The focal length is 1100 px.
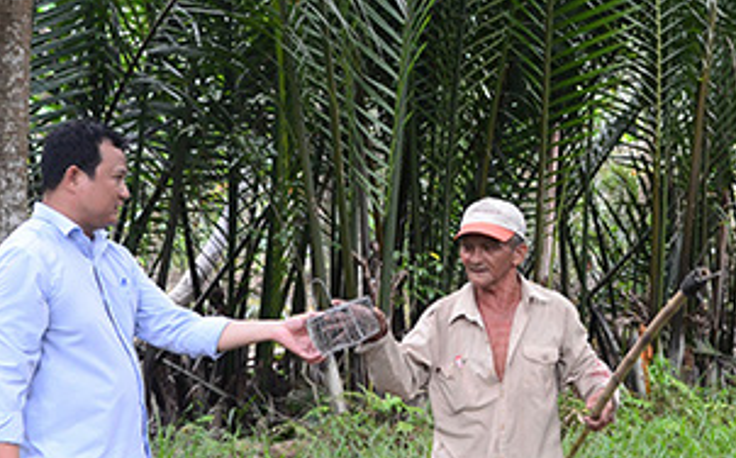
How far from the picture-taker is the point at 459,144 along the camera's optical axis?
5.98 metres

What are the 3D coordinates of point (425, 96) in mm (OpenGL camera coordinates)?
(301, 695, -5762)

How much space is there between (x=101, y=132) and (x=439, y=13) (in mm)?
3578

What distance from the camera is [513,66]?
5977 millimetres

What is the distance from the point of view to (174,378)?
6034mm

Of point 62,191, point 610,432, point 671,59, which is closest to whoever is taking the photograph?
point 62,191

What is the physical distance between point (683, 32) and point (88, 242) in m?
4.39

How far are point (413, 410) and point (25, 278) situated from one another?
3.19 m

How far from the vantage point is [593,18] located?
19.3 ft

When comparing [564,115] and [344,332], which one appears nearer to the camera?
[344,332]

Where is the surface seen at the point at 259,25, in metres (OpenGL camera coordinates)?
(-0.48, 0.91, -4.92)

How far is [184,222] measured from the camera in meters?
5.90

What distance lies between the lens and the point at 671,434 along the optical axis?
5.02 metres

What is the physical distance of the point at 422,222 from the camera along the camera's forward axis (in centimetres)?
590

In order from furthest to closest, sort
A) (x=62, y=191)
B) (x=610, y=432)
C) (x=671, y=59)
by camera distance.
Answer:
(x=671, y=59)
(x=610, y=432)
(x=62, y=191)

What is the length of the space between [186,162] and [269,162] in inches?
20.0

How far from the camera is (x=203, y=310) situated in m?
6.37

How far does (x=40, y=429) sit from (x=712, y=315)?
5301mm

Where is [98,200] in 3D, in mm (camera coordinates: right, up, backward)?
(-583, 60, -2392)

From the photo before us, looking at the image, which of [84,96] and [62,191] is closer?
[62,191]

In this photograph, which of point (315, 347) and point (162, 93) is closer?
point (315, 347)

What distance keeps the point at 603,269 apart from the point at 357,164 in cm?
260

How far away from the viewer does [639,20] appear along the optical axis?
593 cm
